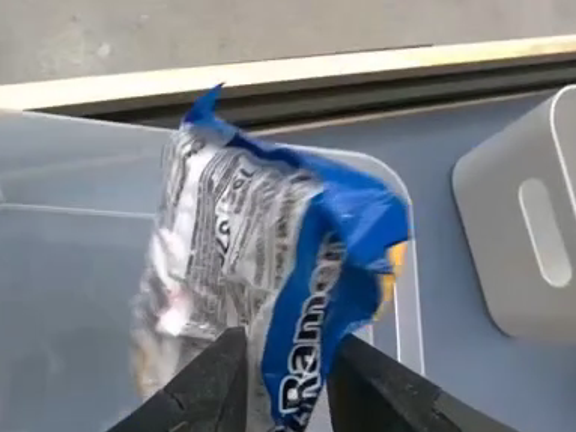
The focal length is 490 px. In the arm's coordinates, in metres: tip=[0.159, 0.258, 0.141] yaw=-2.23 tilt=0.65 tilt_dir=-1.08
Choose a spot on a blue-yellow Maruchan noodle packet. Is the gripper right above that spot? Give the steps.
Blue-yellow Maruchan noodle packet: pixel (269, 231)
Where the gripper would land: (288, 348)
Offset right in the picture ≈ -0.008 m
Offset up in the picture ≈ 0.023 m
Picture right, in the arm's axes = (cos(yaw), sin(yaw)) = (cos(-2.23), sin(-2.23)) = (-0.612, -0.790)
Picture up, in the arm's axes = (-sin(yaw), cos(yaw)) = (0.790, -0.612)
Move = offset right × picture right + offset up × picture up = -0.008 × (-0.612, -0.790) + 0.023 × (0.790, -0.612) = (0.023, -0.008) m
New position = tip + move = (0.159, 0.258) + (0.023, -0.008) = (0.182, 0.250) m
Distance to move = √(0.023² + (-0.008)²) = 0.024 m
Lined up (within 0.02 m)? 0.024 ≥ 0.02, so no
